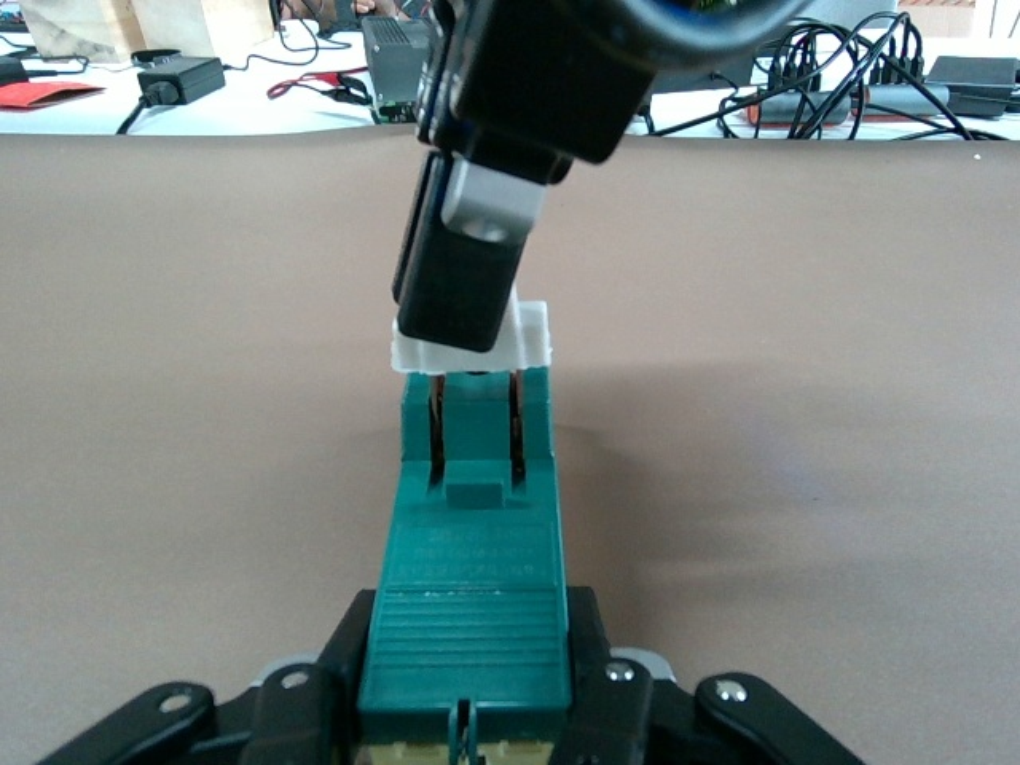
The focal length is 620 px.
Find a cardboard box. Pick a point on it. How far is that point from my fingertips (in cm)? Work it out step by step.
Where the fingertips would meet: pixel (476, 622), depth ~ 16.4 cm
Cardboard box: pixel (200, 27), depth ~ 81.5 cm
Forward = object depth - fingertip depth = 81.5 - 16.4 = 65.1 cm
Right of the fingertips ~ -40.9 cm
Down from the fingertips ~ -54.4 cm
Total distance = sqrt(forward**2 + right**2 + down**2) = sqrt(65.1**2 + (-40.9)**2 + (-54.4)**2) = 94.2 cm
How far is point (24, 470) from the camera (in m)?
0.21
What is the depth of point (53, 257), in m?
0.34
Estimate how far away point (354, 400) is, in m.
0.24
